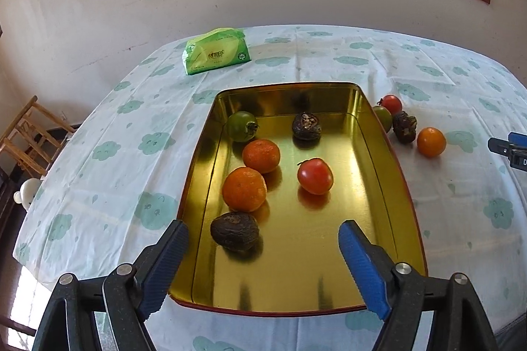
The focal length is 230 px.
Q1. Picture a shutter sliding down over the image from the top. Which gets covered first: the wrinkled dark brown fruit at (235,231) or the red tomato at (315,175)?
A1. the red tomato

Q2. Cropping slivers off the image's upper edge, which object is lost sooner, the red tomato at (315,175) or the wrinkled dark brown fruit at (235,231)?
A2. the red tomato

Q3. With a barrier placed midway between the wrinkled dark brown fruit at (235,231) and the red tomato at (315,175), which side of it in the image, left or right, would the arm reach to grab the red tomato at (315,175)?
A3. right

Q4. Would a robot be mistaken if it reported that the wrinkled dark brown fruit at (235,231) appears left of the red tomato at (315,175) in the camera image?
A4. no

